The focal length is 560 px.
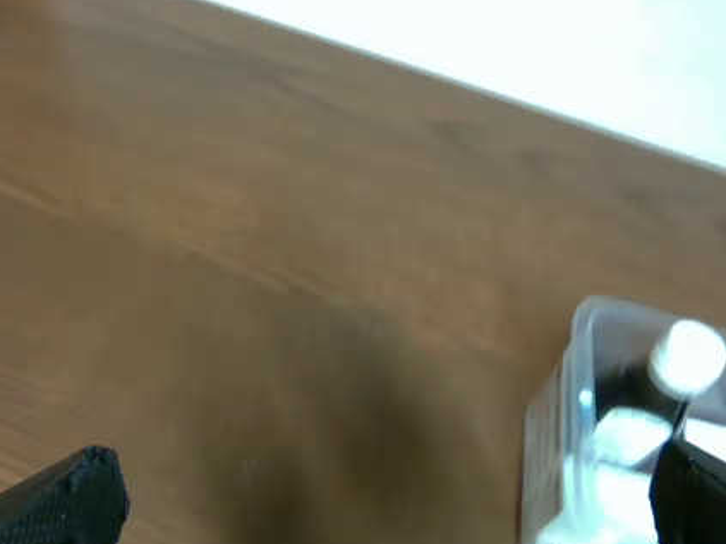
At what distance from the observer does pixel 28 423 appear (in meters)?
0.308

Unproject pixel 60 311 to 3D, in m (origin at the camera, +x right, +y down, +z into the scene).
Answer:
(-0.191, 0.025, 0.355)

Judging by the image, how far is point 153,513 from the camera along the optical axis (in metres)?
0.289

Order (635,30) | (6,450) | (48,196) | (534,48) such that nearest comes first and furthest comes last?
1. (6,450)
2. (48,196)
3. (635,30)
4. (534,48)

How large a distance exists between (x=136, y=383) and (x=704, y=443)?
34.6cm

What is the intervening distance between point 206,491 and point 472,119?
43.6cm

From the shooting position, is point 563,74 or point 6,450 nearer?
point 6,450

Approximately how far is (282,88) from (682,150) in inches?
17.08

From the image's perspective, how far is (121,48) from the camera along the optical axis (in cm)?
54.9

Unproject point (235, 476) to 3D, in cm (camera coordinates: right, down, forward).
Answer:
(-7.0, 11.3, 30.9)

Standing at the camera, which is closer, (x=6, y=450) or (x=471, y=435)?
(x=6, y=450)

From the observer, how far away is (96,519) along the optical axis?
0.089 meters

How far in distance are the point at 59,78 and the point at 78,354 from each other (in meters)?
0.295

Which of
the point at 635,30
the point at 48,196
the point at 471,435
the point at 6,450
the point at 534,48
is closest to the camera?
the point at 6,450

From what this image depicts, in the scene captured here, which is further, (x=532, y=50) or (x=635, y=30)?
(x=532, y=50)

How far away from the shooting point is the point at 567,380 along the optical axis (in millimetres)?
296

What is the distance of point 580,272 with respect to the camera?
0.458 metres

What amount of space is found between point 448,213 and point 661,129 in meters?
0.291

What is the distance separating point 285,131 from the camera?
509 millimetres

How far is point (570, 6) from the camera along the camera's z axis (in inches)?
21.03

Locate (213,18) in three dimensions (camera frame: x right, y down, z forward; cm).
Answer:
(-16.4, -27.9, 61.5)

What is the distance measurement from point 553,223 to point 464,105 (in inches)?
6.93

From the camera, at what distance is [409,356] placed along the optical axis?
0.377 meters
